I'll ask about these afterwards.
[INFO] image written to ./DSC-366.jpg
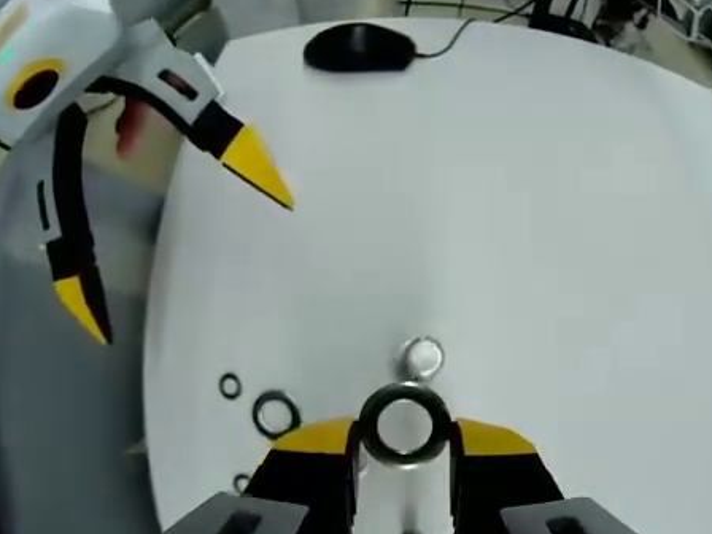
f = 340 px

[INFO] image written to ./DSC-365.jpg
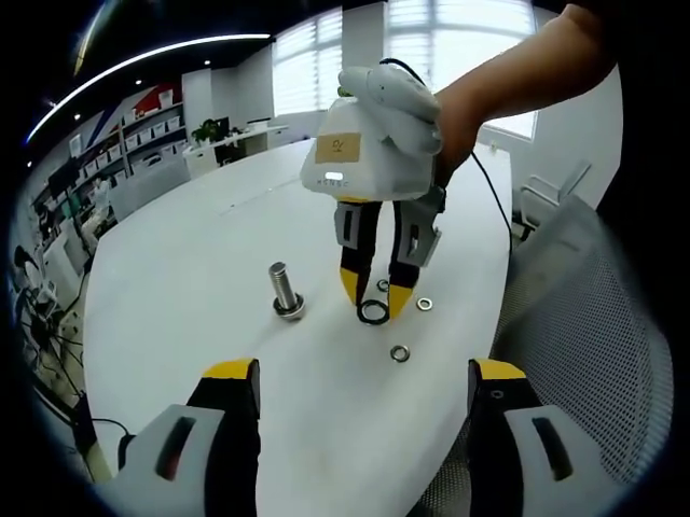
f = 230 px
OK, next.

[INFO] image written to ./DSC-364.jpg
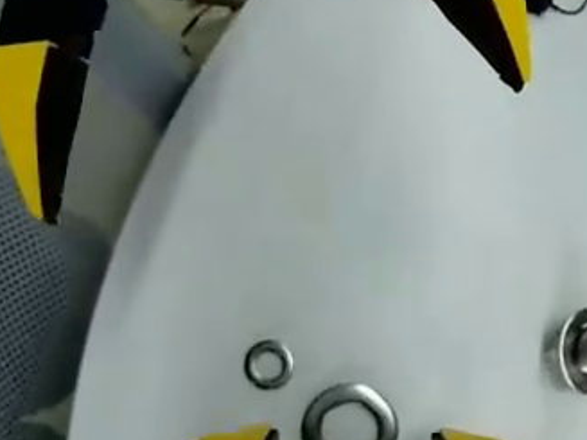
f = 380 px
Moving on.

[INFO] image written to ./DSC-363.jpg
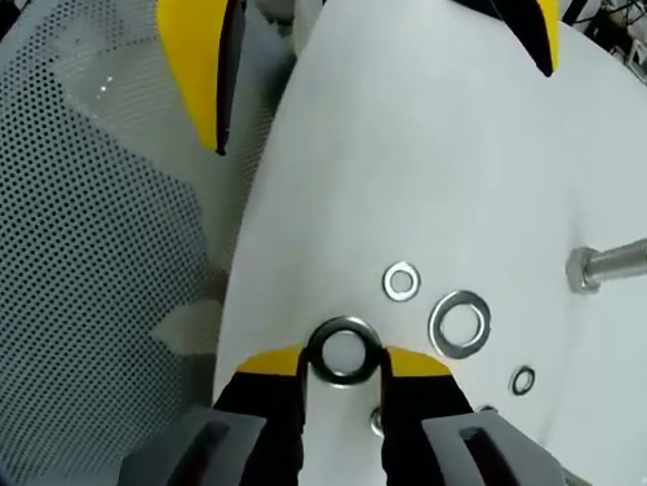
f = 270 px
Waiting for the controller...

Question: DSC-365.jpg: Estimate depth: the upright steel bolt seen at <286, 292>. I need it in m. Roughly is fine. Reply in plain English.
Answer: Relative to the camera, the upright steel bolt seen at <286, 292> sits at a depth of 0.23 m.

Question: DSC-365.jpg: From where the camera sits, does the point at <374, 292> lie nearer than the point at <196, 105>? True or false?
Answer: true

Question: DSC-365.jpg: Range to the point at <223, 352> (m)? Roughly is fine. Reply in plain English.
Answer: The range from the camera to the point at <223, 352> is 0.21 m.

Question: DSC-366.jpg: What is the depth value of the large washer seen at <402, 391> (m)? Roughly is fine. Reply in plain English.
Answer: The large washer seen at <402, 391> sits 0.13 m from the camera.

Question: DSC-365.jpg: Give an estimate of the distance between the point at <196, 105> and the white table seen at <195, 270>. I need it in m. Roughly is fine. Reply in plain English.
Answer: A straight line from the point at <196, 105> to the white table seen at <195, 270> would be 4.88 m long.

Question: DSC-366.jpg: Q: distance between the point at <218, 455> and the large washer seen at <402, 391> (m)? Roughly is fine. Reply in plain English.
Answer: The Euclidean distance from the point at <218, 455> to the large washer seen at <402, 391> measures 0.17 m.

